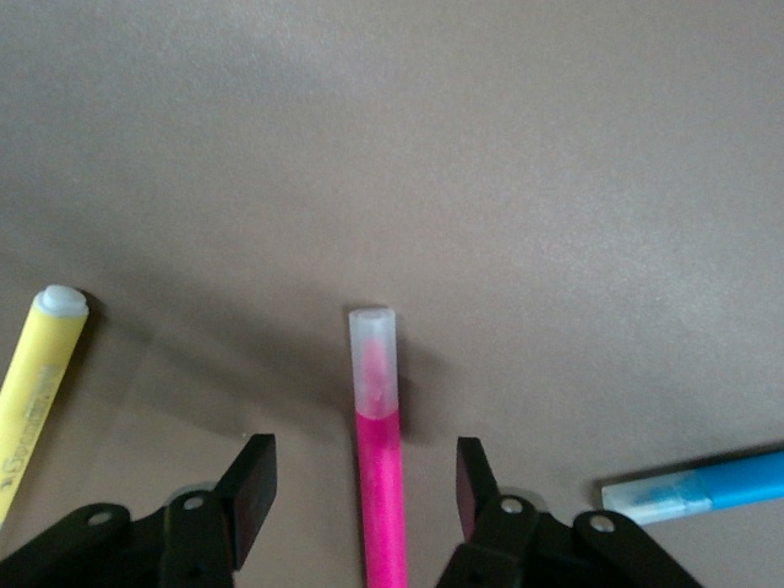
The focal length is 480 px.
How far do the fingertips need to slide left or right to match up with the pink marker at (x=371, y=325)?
0.1 inches right

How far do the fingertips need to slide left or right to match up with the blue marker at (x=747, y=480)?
5.6 inches right

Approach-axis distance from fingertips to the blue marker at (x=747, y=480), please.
about 0.4 inches

